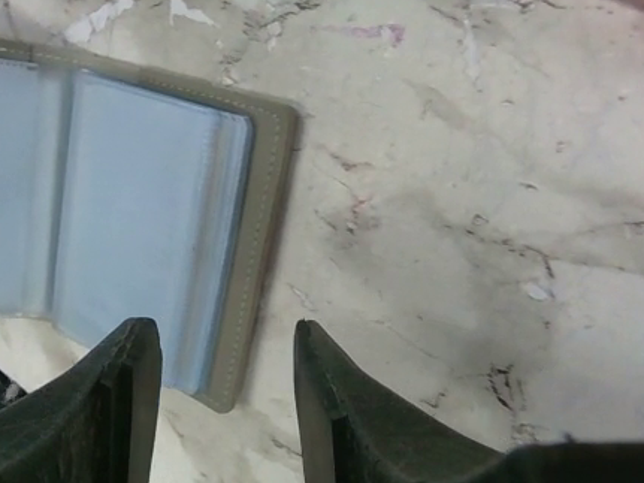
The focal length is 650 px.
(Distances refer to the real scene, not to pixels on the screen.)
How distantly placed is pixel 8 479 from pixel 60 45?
19.6cm

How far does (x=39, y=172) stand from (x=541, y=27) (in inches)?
6.43

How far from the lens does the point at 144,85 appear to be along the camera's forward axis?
20.1 centimetres

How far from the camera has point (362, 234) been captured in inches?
7.49

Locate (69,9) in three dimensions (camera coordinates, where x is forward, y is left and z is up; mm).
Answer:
(215, 87, 80)

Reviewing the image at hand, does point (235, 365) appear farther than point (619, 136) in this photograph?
Yes

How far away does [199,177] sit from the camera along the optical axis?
193mm

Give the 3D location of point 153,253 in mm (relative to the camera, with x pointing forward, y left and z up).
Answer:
(206, 55, -4)

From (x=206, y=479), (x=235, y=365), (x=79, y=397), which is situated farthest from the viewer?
(x=206, y=479)

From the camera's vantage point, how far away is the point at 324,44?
18.3 centimetres

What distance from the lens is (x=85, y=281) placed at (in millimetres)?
221

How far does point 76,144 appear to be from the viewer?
0.21m

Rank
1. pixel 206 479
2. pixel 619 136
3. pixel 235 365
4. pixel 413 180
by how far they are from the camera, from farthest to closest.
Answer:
pixel 206 479
pixel 235 365
pixel 413 180
pixel 619 136

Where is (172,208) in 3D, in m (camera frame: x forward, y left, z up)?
(0.199, 0.047, 0.010)

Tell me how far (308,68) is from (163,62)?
5.1cm

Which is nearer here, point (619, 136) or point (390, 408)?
point (390, 408)

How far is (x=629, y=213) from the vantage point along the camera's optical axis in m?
0.16

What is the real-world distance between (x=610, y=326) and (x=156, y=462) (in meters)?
0.17

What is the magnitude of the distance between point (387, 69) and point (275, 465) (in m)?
0.14

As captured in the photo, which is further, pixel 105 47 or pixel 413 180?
pixel 105 47

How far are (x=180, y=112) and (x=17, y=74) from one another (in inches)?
2.36

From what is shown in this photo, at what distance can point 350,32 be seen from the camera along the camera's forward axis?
0.588 feet

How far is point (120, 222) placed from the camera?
8.22 inches
